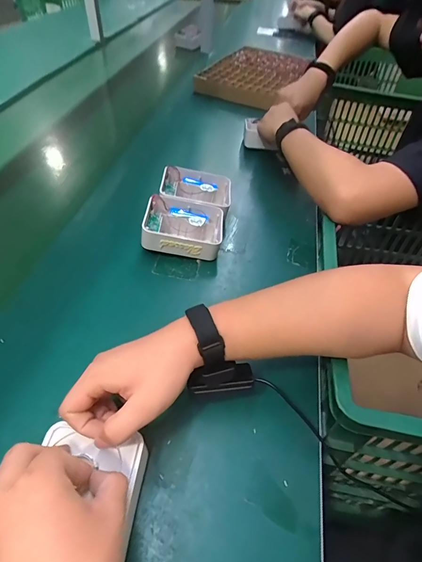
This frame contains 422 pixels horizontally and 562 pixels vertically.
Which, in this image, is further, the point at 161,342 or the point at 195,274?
the point at 195,274

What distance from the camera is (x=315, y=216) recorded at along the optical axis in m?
0.658

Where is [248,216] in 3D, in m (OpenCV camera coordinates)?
(0.071, -0.123, 0.653)

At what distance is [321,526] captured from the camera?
33.3cm

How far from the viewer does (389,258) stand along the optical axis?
739mm

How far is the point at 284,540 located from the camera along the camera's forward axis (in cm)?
32.5

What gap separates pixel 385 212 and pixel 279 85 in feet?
2.226

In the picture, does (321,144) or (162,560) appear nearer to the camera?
(162,560)

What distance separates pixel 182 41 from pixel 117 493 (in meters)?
1.628

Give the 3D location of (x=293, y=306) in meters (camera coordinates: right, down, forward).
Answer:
(0.082, 0.026, 0.341)

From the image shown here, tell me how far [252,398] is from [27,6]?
254.0cm

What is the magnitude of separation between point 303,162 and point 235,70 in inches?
27.63

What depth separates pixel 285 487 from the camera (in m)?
0.352

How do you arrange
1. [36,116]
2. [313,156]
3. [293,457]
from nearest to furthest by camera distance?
[293,457], [313,156], [36,116]

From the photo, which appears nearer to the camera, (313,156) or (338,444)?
(338,444)

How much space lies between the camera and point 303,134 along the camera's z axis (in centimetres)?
58.1

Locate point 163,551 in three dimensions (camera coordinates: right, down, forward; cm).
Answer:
(-4.4, 24.7, 31.3)

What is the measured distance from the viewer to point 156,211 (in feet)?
1.945

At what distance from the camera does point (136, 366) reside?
1.080ft

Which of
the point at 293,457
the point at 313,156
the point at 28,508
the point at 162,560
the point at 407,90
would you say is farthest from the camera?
the point at 407,90

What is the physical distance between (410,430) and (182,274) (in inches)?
14.09

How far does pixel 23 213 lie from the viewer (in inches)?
33.59

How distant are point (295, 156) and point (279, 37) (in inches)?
56.15
